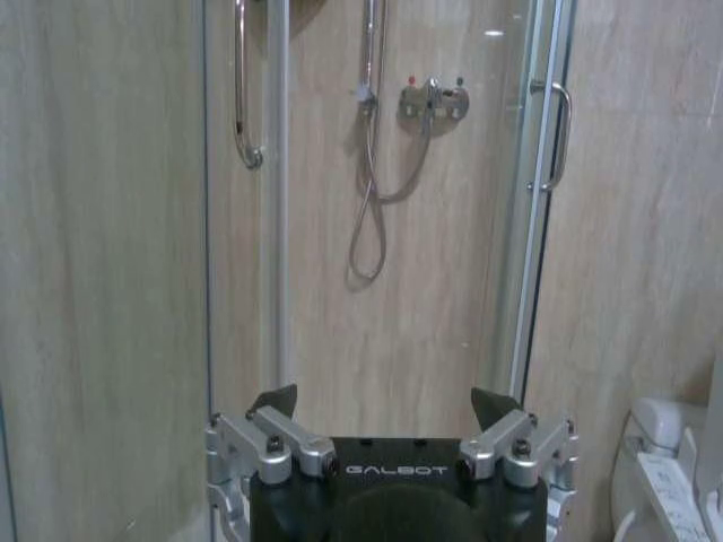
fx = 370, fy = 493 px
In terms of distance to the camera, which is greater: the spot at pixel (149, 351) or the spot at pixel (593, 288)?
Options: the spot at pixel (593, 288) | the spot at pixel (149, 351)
the spot at pixel (593, 288)
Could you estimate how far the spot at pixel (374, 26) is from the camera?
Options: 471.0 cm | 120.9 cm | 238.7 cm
120.9 cm
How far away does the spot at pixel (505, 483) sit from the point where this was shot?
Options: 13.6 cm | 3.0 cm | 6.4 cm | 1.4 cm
13.6 cm
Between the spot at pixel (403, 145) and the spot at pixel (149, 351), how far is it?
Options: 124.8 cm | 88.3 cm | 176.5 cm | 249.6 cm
88.3 cm
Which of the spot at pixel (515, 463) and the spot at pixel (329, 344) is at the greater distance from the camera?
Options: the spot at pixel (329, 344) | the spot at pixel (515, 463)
the spot at pixel (329, 344)
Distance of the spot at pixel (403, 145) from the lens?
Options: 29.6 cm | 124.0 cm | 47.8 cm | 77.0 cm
124.0 cm
